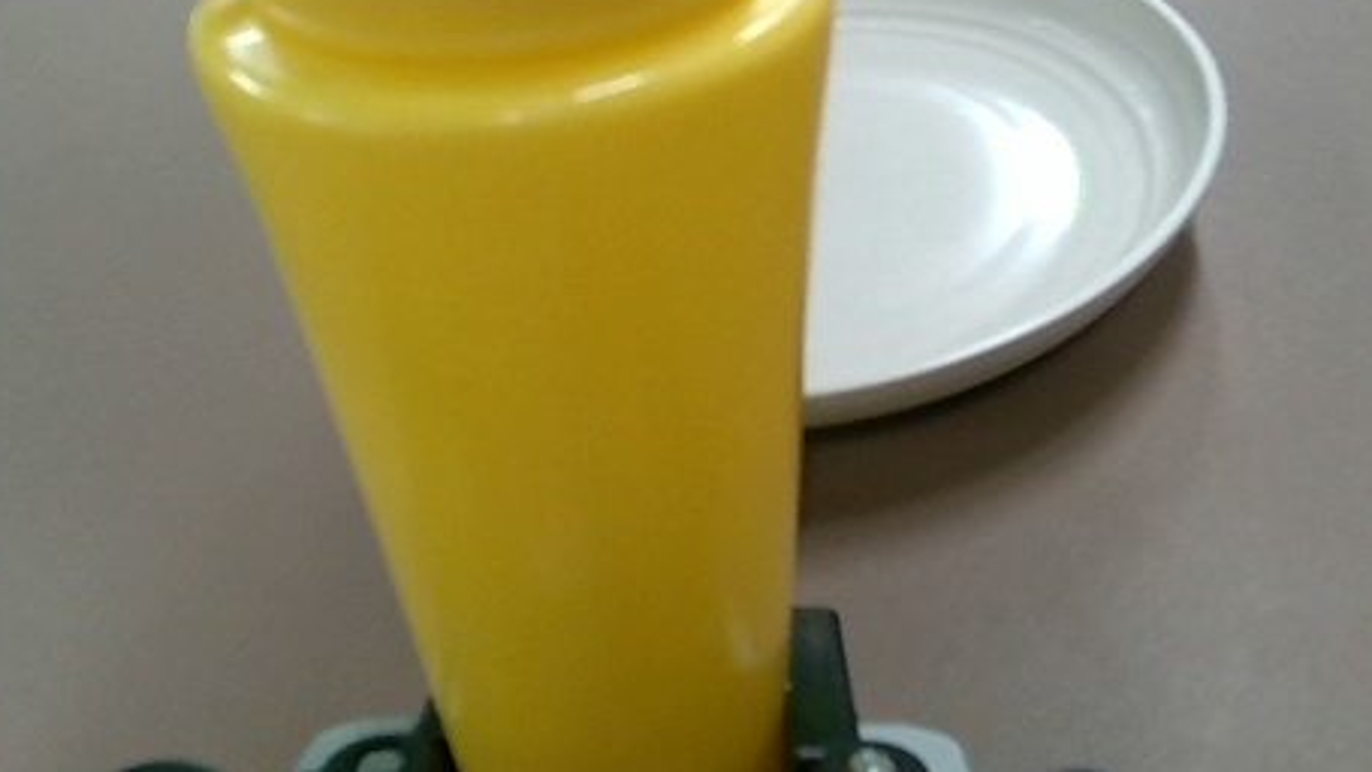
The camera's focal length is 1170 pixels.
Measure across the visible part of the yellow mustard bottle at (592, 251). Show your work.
Real span ≈ 4.3 cm
Edge pixels: (269, 233), (805, 263)
Apparent span = √((805 - 269)² + (263 - 233)²) = 537 px
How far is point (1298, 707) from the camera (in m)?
0.172
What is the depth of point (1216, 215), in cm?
26.0
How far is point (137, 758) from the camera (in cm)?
19.0
